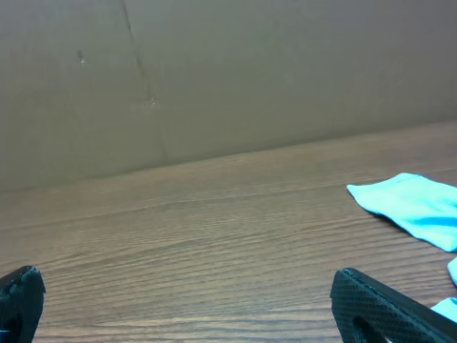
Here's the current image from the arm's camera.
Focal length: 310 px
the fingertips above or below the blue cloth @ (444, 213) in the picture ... Below.
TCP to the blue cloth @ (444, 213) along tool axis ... 21.7 centimeters.
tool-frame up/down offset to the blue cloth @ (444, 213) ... 11.3 centimeters down.
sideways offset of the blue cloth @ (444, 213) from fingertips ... 28.3 centimeters to the right.
